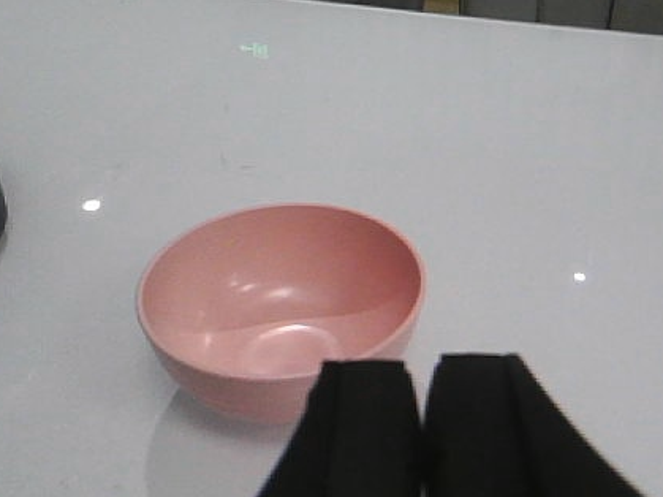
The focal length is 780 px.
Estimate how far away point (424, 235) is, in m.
0.508
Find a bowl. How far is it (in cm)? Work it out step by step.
Position in the image: (272, 292)
Edge pixels: (168, 370), (395, 231)
Apparent span = sqrt((395 - 168)^2 + (370 - 231)^2) = 266 px
Real span: about 13.3 cm
Depth = focal length * real span / apparent span = 780 * 13.3 / 266 = 39.0 cm
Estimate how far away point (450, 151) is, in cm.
60.9
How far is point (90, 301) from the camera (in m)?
0.441
